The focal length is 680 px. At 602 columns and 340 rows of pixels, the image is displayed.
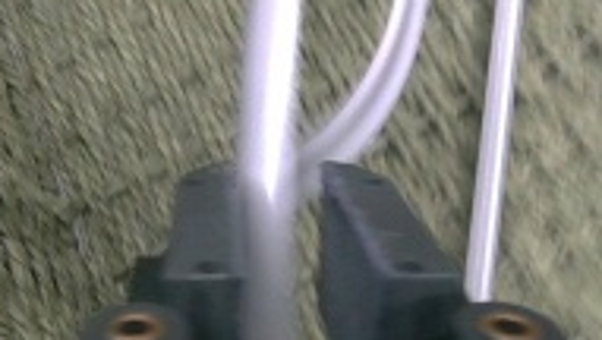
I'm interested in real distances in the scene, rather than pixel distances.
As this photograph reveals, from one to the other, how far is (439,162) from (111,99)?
0.095 m

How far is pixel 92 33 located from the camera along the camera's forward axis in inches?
8.06

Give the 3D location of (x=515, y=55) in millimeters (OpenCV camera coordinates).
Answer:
(58, -32, 195)

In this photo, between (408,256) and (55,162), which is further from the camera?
(55,162)

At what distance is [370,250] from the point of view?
0.081 m

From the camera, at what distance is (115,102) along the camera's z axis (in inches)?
7.79

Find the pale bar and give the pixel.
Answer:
(272, 155)

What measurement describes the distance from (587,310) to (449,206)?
41 mm

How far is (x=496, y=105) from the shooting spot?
0.192 m

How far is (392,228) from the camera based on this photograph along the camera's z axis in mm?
86

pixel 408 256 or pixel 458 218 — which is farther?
pixel 458 218

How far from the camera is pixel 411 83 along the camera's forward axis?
197 mm

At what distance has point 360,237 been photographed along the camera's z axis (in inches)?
3.32

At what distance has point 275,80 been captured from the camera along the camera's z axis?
0.320 ft

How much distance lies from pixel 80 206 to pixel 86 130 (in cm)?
2.3

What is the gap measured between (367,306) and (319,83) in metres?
0.125

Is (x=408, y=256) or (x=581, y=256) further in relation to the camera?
(x=581, y=256)

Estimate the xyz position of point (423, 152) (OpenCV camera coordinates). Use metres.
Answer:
(0.033, -0.005, 0.191)
